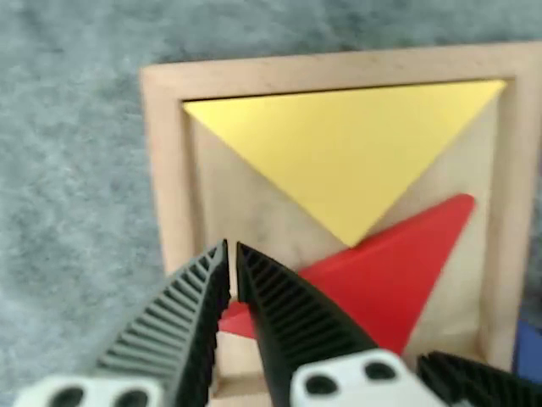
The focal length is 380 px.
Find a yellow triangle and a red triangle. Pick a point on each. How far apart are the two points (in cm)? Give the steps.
Yellow triangle: pixel (343, 152), depth ≈ 11.9 cm
Red triangle: pixel (381, 280), depth ≈ 12.9 cm
Difference in the image plane ≈ 4.4 cm
Depth difference = 12.9 − 11.9 = 1.0 cm
Distance = √(difference in the image plane² + depth difference²) = √(4.4² + 1.0²) = 4.5 cm
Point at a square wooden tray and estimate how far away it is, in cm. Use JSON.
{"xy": [212, 197], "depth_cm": 12.4}
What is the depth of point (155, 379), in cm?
7.3
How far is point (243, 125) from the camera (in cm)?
11.6
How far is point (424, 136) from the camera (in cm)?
12.0
